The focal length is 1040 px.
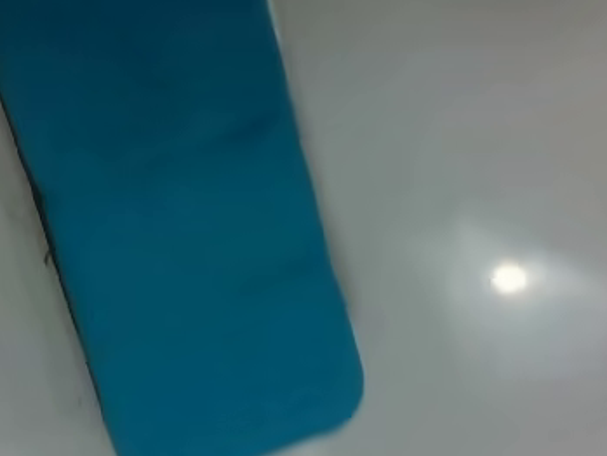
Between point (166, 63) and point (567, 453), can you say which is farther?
point (567, 453)

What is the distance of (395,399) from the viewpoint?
7.96 inches

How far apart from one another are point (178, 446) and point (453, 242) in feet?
0.211

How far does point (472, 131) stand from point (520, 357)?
0.046 meters

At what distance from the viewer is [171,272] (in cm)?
16.1

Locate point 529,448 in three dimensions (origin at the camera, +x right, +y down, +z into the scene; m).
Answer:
(0.044, 0.043, 0.213)

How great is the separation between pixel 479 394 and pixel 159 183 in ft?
0.275

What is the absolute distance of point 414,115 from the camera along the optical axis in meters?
0.189

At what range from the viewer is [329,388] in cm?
17.3

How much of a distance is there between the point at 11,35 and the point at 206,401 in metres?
0.065

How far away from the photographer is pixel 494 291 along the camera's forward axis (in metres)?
0.202

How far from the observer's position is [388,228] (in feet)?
0.635

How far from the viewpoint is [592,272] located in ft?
0.678

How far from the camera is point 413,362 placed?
0.661 feet

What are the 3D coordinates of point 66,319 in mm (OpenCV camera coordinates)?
(-41, 16, 179)

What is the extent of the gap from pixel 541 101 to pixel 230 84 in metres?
0.066

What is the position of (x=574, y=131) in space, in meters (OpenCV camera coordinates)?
(0.049, -0.018, 0.198)

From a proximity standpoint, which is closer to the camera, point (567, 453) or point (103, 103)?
point (103, 103)

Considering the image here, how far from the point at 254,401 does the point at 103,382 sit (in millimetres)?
25

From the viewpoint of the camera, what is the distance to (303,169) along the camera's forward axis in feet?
0.532
